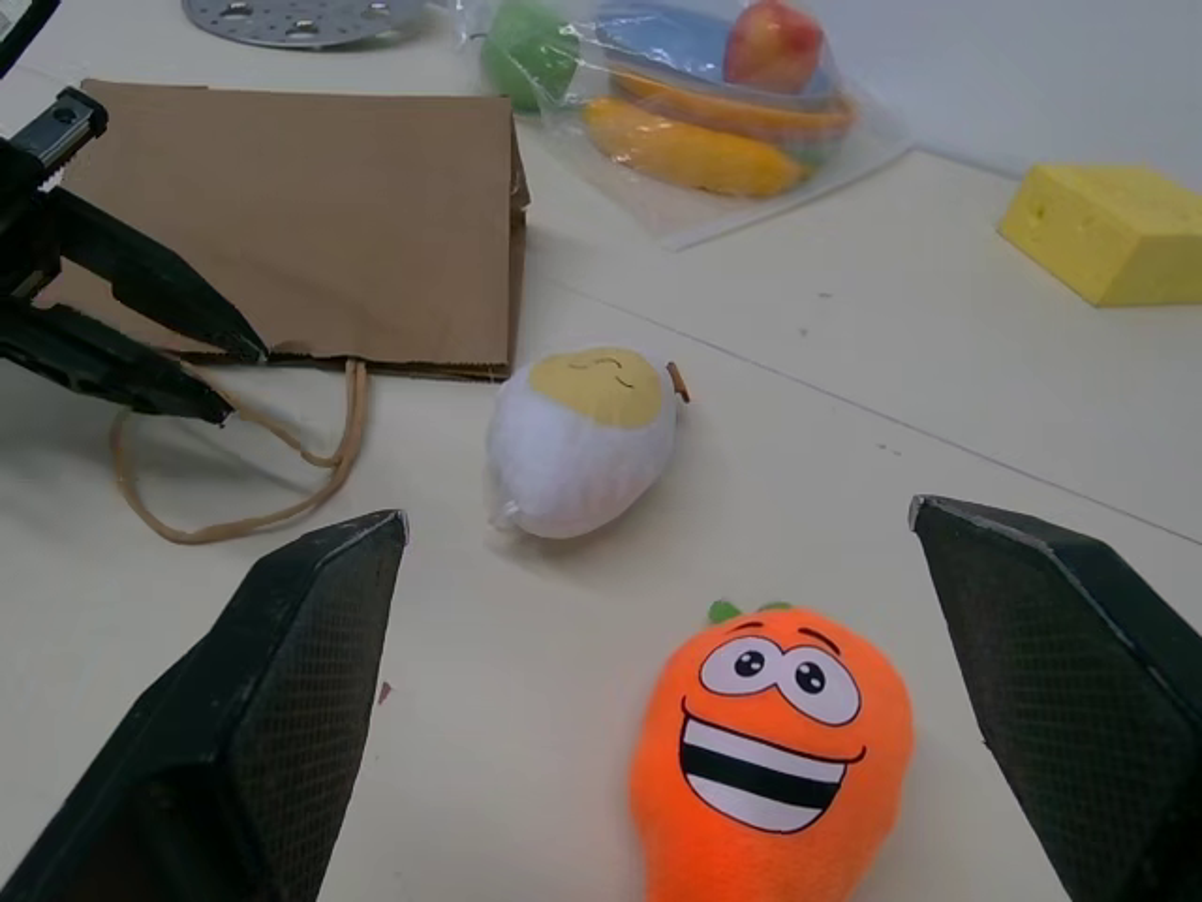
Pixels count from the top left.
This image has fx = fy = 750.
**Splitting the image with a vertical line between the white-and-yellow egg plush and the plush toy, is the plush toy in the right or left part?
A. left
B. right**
B

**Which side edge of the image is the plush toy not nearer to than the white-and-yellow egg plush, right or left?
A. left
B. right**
A

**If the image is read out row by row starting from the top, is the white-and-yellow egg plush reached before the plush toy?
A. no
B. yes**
B

